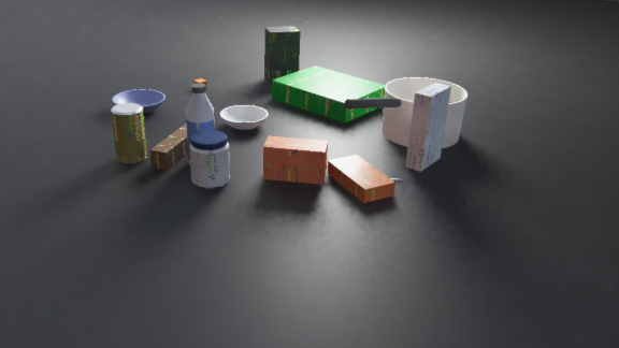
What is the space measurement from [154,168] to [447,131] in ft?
2.261

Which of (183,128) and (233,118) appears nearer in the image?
(183,128)

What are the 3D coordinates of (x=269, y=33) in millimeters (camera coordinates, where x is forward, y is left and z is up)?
(1782, 119, 411)

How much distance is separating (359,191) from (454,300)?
1.114 ft

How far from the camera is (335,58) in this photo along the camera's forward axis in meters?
2.123

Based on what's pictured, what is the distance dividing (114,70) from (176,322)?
1240 millimetres

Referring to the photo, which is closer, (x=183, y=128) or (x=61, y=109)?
(x=183, y=128)

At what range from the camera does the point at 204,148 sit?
1206mm

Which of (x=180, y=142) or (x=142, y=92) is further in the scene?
(x=142, y=92)

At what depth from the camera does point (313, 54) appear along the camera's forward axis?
2160 mm

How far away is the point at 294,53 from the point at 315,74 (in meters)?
0.106

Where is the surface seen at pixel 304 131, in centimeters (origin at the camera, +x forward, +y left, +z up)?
(153.7, 1.3, 10.8)

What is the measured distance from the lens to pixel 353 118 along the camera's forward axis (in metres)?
1.620

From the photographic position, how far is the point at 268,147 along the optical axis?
126.1cm

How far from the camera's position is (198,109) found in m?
1.273

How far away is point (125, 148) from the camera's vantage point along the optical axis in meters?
1.312

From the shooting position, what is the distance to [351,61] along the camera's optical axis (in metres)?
2.096
